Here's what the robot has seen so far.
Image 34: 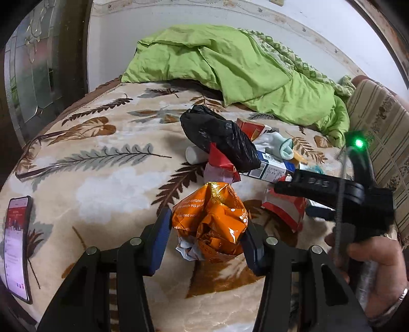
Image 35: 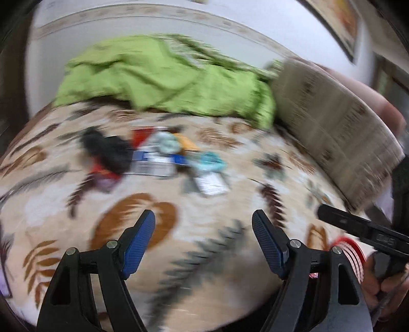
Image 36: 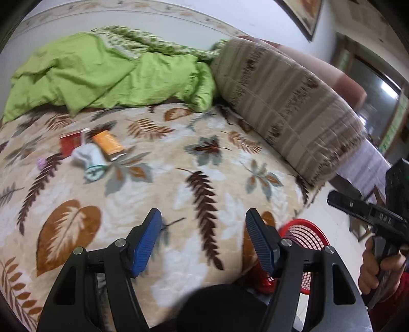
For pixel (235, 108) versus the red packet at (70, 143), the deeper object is pixel (235, 108).
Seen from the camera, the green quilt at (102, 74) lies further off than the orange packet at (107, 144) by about 92mm.
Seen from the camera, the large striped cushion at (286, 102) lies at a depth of 496mm.
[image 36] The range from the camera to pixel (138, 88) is 551mm.
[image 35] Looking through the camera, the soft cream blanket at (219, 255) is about 214mm away.
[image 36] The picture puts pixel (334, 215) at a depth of 1087mm.
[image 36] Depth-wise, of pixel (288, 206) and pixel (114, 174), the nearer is pixel (114, 174).
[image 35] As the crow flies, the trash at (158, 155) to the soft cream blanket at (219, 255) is 227mm.
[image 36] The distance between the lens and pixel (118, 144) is 341mm.
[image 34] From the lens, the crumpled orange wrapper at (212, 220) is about 86mm away.
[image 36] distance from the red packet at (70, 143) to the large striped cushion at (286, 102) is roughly 701mm
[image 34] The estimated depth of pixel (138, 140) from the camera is 275mm.
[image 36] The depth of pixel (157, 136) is 449mm.
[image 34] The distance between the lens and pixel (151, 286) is 113mm.
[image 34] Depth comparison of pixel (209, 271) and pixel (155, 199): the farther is pixel (155, 199).
